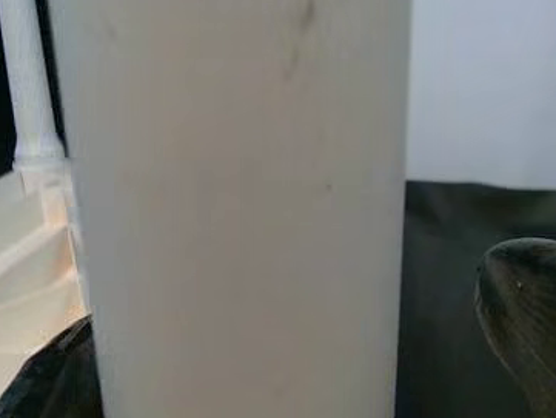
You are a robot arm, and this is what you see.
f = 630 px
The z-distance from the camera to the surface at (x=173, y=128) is 0.057 m.
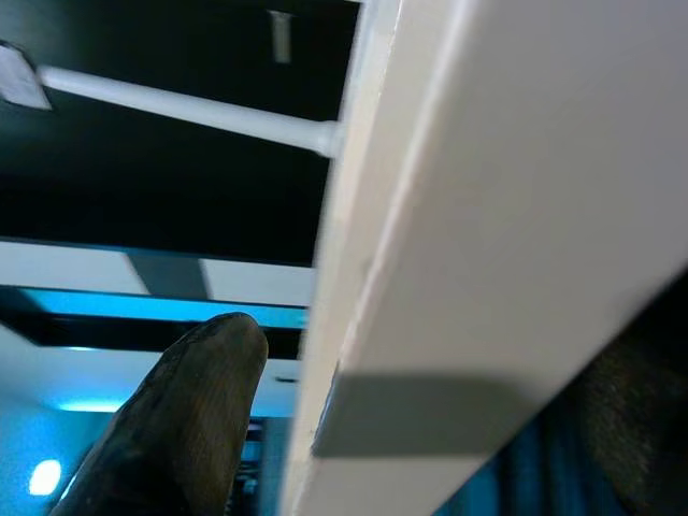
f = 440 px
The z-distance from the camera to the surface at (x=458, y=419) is 0.071 m.
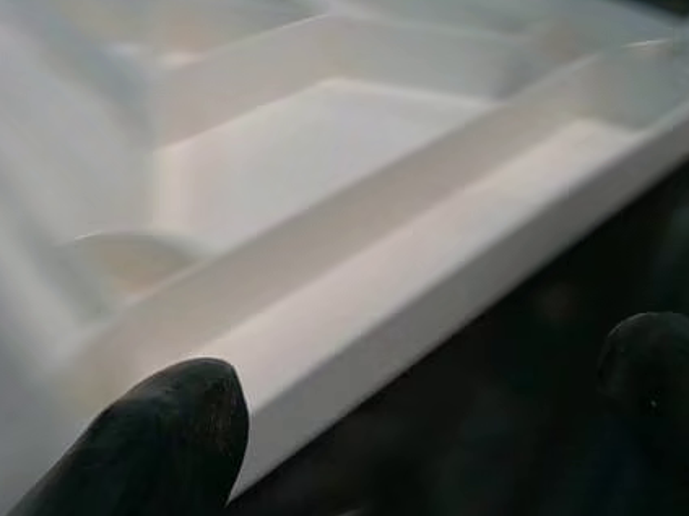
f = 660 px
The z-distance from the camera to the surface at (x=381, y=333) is 0.166 m.
